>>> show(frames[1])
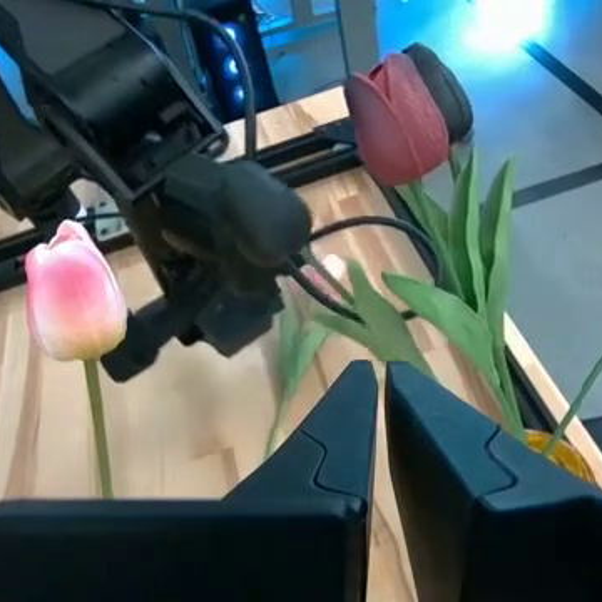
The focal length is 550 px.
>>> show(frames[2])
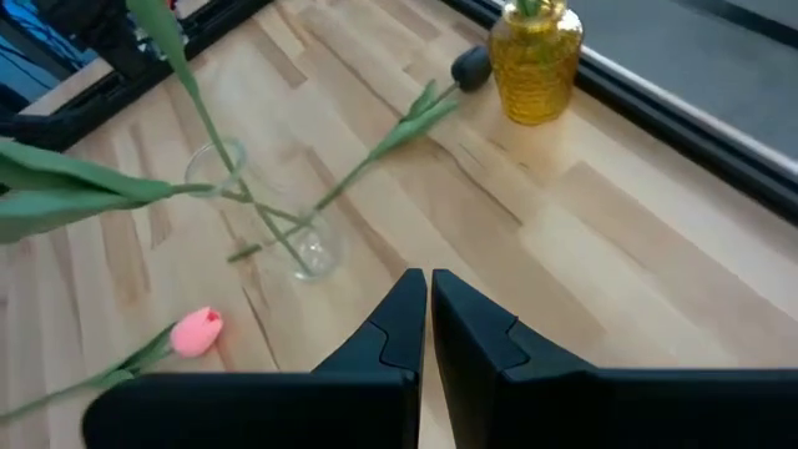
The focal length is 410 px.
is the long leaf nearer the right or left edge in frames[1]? Right
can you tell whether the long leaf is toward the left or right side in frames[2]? Left
